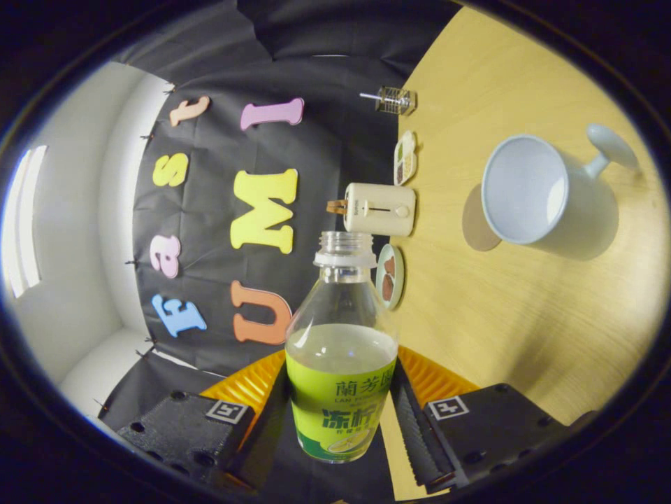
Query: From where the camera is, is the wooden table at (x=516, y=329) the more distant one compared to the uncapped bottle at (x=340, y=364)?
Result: Yes.
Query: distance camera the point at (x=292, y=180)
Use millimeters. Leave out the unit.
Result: 788
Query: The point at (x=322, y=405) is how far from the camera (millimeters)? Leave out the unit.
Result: 87
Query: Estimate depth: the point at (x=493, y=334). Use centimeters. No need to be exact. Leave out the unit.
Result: 20
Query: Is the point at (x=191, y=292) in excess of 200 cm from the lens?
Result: No.
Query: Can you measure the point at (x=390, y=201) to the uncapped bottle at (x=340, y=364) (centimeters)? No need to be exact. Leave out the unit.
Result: 45
